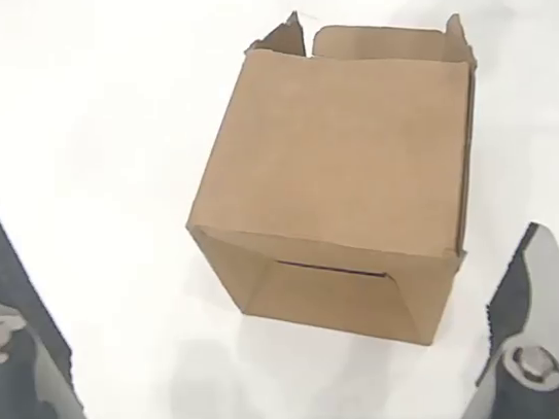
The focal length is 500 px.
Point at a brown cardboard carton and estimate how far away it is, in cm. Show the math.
Position in the image: (330, 199)
Opposite edges: (214, 143), (466, 184)
Size in pixels = √((466 - 214)² + (184 - 143)²) = 255 px
Physical size ≈ 8.4 cm
Distance = focal length · physical size / size in pixels = 500 · 8.4 / 255 = 16.5 cm
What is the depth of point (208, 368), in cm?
21.4
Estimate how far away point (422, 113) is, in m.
0.168
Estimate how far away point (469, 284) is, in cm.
21.4
